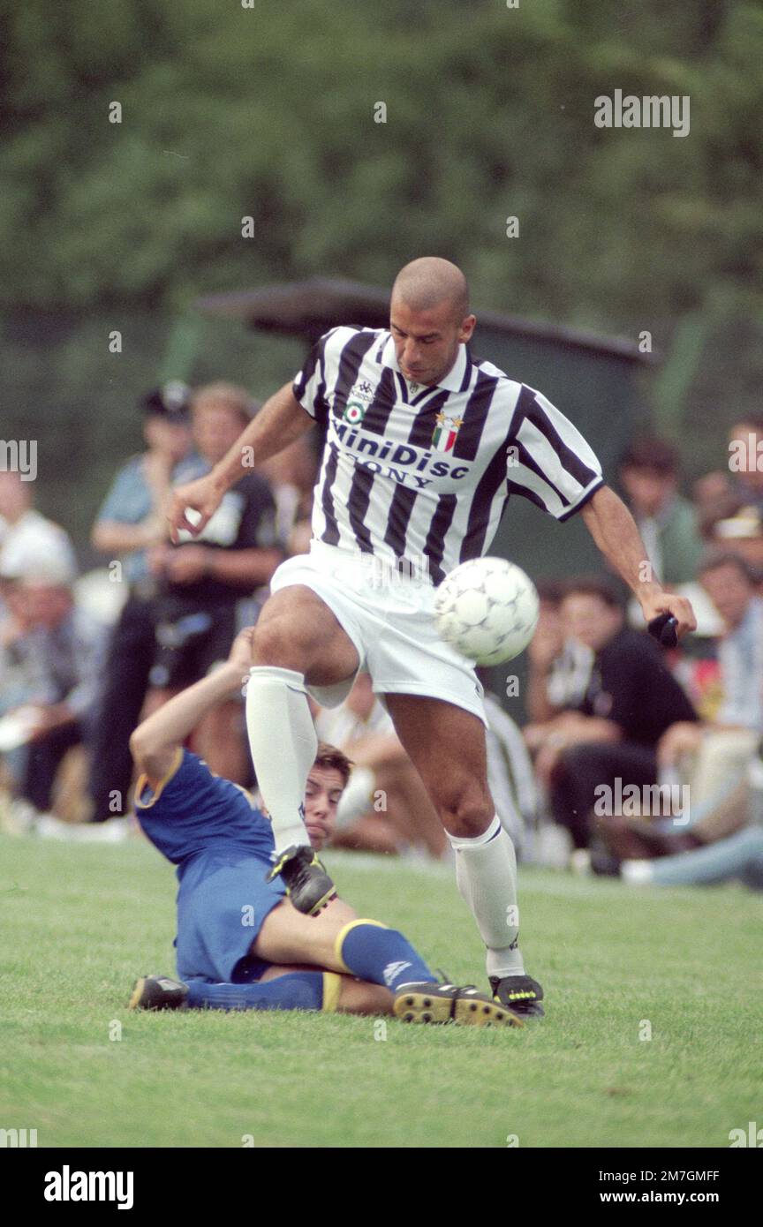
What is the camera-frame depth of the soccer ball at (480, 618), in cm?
540.2
